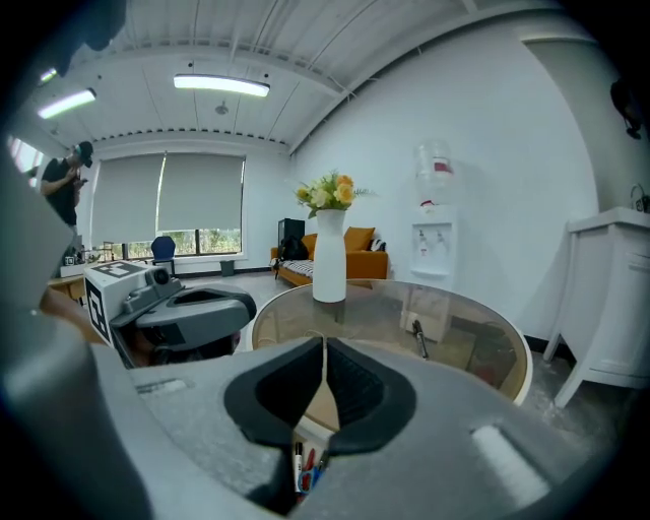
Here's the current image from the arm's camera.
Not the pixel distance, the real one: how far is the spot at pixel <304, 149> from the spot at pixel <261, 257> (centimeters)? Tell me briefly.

That's roughly 248 centimetres.

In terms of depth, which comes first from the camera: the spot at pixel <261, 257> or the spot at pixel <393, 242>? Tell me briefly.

I'd say the spot at pixel <393, 242>.

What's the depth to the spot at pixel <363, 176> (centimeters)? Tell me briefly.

162 centimetres or so.

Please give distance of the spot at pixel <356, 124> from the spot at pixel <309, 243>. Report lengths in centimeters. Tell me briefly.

That's roughly 181 centimetres.

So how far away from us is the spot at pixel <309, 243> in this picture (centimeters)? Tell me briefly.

Roughly 231 centimetres from the viewpoint.

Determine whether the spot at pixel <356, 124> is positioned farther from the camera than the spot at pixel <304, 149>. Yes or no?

no

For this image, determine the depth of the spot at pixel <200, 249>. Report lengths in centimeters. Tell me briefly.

The depth is 262 centimetres.

